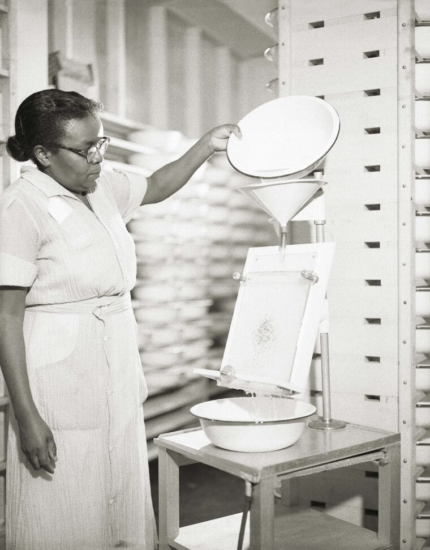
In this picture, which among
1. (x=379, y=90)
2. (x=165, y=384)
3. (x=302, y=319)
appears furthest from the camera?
(x=165, y=384)

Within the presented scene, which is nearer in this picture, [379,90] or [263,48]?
[379,90]

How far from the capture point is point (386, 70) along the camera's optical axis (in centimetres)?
221

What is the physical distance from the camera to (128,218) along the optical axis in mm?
2068

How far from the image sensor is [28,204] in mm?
1636

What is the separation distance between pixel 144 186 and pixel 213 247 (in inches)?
96.2

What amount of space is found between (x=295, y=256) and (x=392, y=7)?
3.55 feet

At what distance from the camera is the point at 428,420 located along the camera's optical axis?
2.27 m

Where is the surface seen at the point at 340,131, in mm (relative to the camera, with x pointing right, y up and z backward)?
(484, 552, -2314)

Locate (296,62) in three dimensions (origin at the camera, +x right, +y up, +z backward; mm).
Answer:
(318, 833, -2359)

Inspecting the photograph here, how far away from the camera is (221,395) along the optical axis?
4.99 m

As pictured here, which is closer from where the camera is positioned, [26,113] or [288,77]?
[26,113]

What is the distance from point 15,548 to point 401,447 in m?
1.35

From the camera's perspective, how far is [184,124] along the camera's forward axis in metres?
4.57

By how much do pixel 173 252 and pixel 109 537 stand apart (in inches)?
93.3

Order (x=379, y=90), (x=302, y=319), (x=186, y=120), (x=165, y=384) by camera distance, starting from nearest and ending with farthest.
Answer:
(x=302, y=319)
(x=379, y=90)
(x=165, y=384)
(x=186, y=120)

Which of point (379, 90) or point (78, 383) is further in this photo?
point (379, 90)

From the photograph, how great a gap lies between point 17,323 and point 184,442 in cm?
63

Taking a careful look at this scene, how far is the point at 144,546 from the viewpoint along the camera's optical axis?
182cm

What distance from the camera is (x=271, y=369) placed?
1656 millimetres

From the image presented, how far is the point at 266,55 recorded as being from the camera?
2529 millimetres

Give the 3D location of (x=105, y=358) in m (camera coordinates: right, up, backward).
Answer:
(-0.32, -0.24, -1.74)

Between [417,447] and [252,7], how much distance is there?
3.33 m
